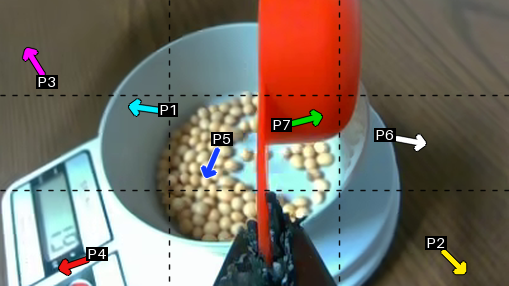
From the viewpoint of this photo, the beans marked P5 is 8.2 inches away.
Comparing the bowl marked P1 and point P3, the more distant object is point P3.
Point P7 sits 4.2 inches from the camera.
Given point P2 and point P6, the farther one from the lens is point P6.
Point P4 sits 8.8 inches from the camera.
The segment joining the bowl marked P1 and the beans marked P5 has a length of 2.0 inches.
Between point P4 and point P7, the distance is 7.1 inches.
